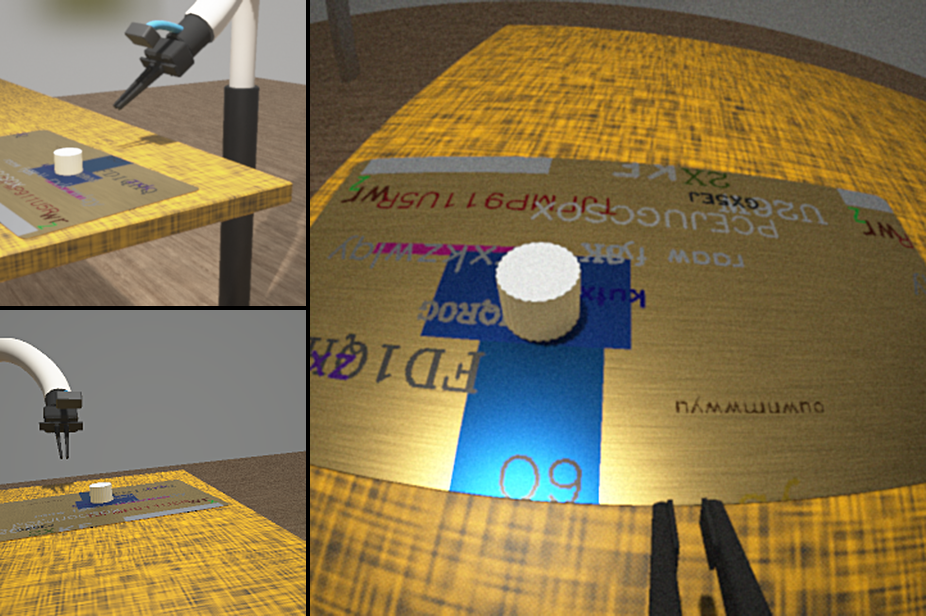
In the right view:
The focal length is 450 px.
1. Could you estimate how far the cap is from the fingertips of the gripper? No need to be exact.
Approximately 12cm
